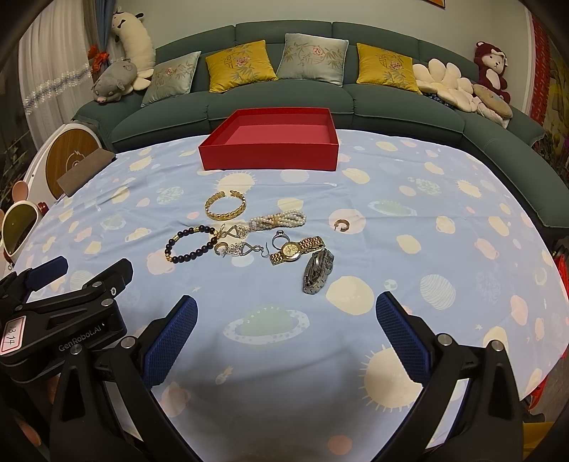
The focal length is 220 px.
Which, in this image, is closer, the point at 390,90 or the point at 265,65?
the point at 390,90

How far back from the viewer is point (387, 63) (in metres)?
0.96

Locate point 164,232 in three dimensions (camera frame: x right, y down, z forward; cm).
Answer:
(-16.5, 0.3, 26.9)

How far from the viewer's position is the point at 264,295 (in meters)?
0.20

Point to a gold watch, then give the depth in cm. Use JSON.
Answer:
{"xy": [297, 250], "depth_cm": 23.5}

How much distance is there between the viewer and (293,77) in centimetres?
110.5

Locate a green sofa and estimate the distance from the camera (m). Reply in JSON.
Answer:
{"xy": [284, 96], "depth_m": 0.894}

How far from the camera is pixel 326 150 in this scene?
1.069 feet

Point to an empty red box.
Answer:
[270, 142]

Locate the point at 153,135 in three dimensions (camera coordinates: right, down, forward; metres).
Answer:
(-0.717, -0.518, 0.954)

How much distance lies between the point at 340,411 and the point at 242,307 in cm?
12.9

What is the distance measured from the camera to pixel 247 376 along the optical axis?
14.9 cm

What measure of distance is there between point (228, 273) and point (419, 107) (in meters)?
1.18

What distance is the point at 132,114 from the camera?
3.268 feet

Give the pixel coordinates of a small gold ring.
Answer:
(342, 225)

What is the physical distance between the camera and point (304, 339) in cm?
17.1

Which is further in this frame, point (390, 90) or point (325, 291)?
point (390, 90)

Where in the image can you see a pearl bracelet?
[278, 219]

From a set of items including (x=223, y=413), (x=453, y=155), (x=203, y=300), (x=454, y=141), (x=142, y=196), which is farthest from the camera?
(x=454, y=141)

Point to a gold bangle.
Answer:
(225, 205)

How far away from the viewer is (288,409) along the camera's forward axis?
0.417 ft

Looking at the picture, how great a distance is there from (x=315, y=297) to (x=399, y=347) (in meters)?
0.12

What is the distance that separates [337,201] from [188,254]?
0.679 feet
